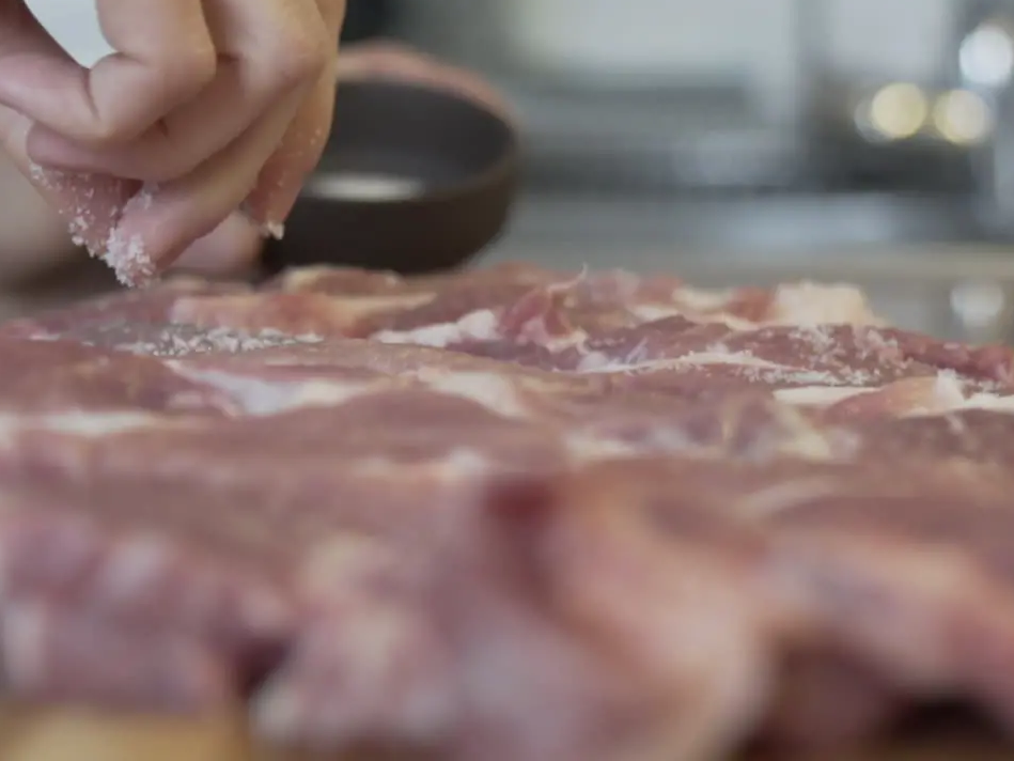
- The dark brown ceramic bowl seen at (403, 182) or point (355, 499), which one's closer? Answer in JSON.
- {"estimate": "point (355, 499)"}
- Distance of point (243, 0) from the lens? Give it in mm. Answer in JSON.
- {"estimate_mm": 447}
- How far back from the lens is point (870, 643)? Give it in mm. Answer in JSON.
- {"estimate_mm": 366}
- What's the depth to point (162, 457)? Give it in mm. Answer in JSON.
- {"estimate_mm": 399}
